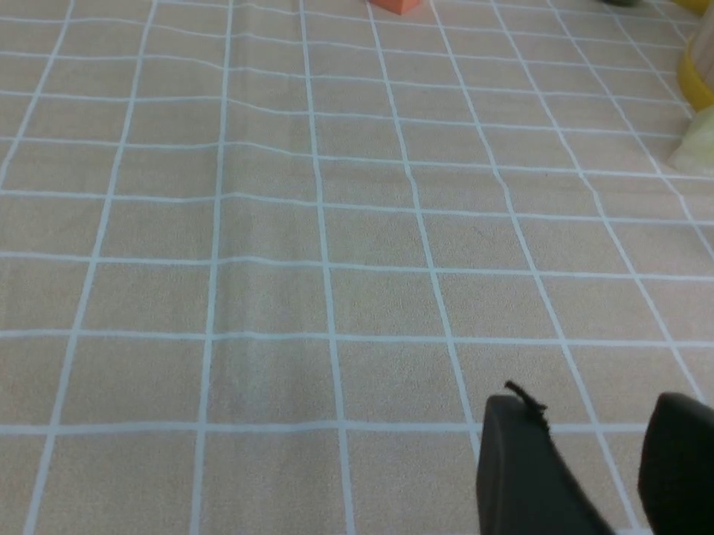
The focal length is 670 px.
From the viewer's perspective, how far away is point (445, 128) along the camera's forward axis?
37.8 centimetres

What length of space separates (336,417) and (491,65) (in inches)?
11.40

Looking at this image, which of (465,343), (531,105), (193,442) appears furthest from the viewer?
(531,105)

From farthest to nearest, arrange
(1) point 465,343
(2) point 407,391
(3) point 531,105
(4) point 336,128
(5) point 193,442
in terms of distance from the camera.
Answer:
1. (3) point 531,105
2. (4) point 336,128
3. (1) point 465,343
4. (2) point 407,391
5. (5) point 193,442

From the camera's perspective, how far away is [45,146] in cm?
31.7

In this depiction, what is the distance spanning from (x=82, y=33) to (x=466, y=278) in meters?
0.27

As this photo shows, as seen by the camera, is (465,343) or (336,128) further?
(336,128)

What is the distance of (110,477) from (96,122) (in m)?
0.20

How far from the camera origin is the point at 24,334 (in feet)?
0.79

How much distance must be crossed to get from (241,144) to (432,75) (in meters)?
0.14

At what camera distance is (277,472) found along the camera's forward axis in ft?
0.71

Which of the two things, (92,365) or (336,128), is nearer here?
(92,365)

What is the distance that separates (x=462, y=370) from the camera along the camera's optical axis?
259mm

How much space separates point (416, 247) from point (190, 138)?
0.13 meters

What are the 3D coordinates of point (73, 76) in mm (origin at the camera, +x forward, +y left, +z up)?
(361, 154, 103)

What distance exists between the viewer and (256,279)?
276 mm

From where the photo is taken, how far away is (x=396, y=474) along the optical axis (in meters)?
0.22

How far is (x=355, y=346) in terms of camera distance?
0.26 m

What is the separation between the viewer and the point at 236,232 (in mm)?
294

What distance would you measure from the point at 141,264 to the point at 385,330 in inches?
4.07

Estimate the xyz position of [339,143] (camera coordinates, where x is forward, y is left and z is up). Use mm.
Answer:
(353, 9, 65)

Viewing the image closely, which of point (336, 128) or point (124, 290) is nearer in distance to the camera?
point (124, 290)

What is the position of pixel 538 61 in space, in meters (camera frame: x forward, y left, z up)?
(0.451, -0.119, 0.136)
